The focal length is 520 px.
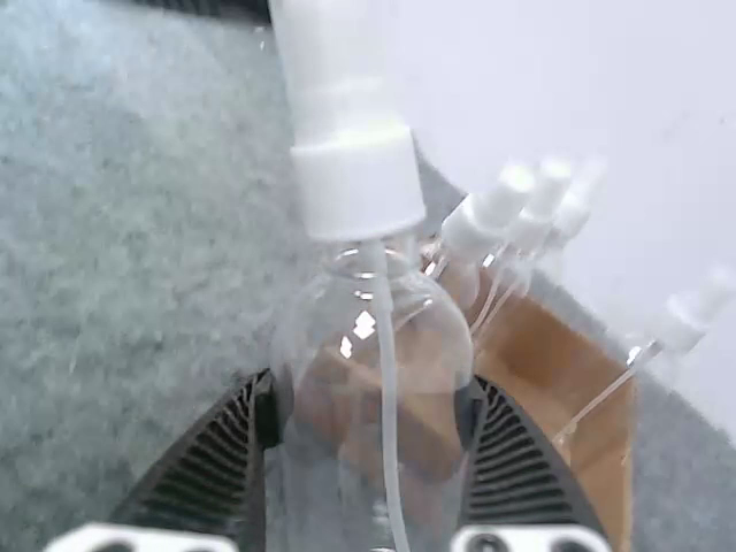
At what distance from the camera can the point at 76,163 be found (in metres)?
0.31

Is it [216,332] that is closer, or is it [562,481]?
[562,481]

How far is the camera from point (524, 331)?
338 mm

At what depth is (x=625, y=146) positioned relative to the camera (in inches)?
17.15

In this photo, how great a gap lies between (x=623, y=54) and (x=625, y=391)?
0.28 meters

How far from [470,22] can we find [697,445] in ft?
1.39

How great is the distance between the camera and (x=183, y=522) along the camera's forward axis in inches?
3.16

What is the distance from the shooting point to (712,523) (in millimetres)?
334

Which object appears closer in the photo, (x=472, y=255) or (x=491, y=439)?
(x=491, y=439)

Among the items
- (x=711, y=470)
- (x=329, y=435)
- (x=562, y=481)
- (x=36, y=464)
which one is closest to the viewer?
(x=562, y=481)

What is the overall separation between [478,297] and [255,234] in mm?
151

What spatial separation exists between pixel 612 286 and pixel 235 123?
0.35 m

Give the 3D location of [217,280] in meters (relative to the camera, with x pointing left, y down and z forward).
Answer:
(0.092, 0.002, 0.294)

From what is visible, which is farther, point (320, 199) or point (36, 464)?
point (36, 464)

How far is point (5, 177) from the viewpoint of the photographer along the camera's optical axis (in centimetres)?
28.2

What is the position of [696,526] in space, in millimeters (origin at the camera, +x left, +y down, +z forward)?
(-200, 157, 326)

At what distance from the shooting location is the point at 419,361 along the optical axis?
0.12m

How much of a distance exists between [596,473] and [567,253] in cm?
24.1

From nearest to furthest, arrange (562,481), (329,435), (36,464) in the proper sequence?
(562,481) → (329,435) → (36,464)

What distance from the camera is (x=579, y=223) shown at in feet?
0.88

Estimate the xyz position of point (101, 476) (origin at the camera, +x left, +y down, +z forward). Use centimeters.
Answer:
(10.7, 7.7, 20.0)

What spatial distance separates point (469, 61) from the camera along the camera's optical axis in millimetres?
519

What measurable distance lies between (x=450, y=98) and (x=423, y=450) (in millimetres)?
481
